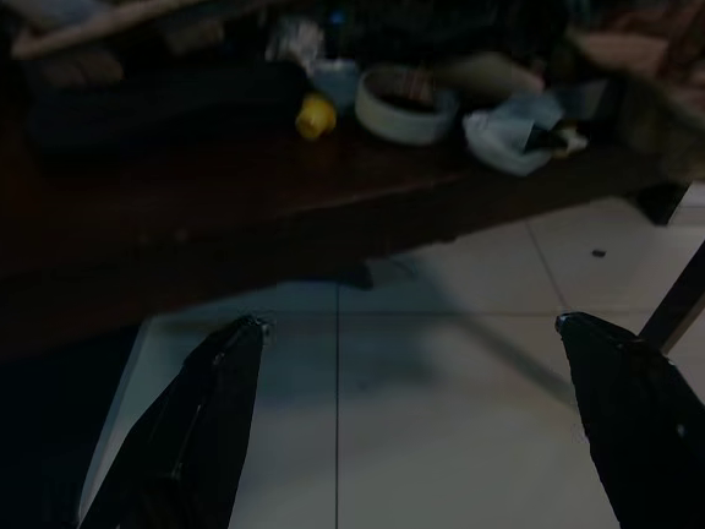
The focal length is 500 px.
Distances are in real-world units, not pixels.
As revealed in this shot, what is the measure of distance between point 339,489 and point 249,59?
733 mm

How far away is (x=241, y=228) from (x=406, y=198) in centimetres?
12.8

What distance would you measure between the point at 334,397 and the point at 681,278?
0.670 meters

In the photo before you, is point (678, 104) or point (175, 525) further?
point (678, 104)

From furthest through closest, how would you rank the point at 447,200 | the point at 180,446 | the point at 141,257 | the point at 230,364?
the point at 447,200
the point at 141,257
the point at 230,364
the point at 180,446

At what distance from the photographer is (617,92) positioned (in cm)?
40.4

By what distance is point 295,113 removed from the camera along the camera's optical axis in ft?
1.413

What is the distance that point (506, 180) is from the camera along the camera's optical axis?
405mm

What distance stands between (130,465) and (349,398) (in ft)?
3.282

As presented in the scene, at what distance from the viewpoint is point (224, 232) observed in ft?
1.117

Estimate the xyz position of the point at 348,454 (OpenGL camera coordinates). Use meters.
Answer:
(-0.006, -0.363, -0.939)

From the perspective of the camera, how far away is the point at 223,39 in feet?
1.526

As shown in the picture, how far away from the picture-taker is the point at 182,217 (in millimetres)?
342

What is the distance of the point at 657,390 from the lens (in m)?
0.077

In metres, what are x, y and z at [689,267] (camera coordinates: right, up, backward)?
(0.523, -0.005, -0.748)

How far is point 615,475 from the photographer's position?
0.083 meters

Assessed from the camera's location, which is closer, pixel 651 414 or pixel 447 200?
pixel 651 414

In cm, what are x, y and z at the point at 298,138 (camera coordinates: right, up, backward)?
(-4.5, 10.6, -41.8)

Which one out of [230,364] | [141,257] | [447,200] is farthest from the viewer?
[447,200]

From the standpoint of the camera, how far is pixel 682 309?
2.538 ft

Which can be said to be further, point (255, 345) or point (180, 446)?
point (255, 345)

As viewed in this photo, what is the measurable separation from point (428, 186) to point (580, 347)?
0.952 ft

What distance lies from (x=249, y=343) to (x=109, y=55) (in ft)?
1.460
